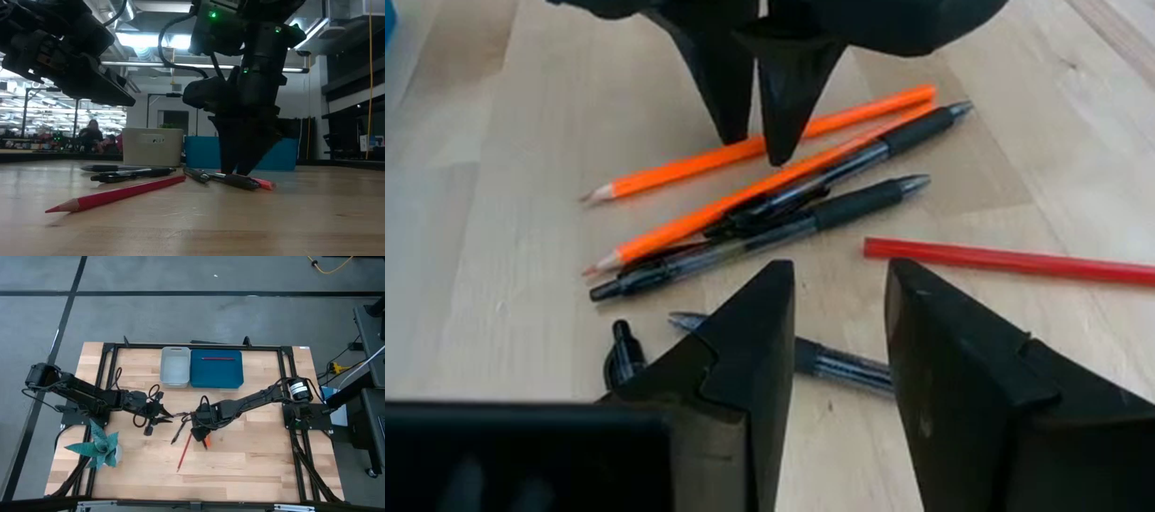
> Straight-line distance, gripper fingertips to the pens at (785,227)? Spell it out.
Thirteen centimetres.
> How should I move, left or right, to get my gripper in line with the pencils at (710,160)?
Left.
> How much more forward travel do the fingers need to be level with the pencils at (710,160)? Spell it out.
Sixteen centimetres.
